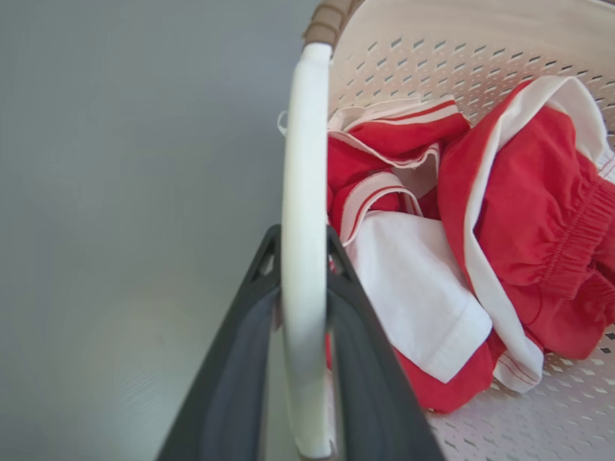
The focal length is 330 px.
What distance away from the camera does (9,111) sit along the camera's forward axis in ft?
0.67

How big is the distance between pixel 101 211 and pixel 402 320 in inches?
8.24

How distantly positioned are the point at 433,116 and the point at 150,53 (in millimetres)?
206

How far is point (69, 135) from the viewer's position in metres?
0.21

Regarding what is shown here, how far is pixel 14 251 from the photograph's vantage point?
204mm

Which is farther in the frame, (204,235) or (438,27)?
(204,235)

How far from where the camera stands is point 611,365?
21.5cm

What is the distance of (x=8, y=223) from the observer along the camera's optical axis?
0.20 meters

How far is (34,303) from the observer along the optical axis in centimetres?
20.7

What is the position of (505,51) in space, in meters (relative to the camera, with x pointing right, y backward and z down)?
(0.099, -0.160, -0.090)

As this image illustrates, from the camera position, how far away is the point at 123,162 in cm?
22.1

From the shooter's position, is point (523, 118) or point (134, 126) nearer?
point (523, 118)

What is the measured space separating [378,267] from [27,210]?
236 mm

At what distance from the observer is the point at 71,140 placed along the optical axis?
0.21 metres

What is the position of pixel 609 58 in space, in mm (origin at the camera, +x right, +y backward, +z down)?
(154, -160, -87)

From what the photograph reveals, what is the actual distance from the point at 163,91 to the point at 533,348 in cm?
28.9

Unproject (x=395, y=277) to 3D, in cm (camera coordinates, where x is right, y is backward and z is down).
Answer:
(4.4, -16.6, 2.3)

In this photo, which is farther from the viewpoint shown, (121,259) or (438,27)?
(121,259)

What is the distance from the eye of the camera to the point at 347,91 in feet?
0.56

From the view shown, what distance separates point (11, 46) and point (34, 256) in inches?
6.05

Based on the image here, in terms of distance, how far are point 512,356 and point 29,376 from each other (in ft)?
1.01
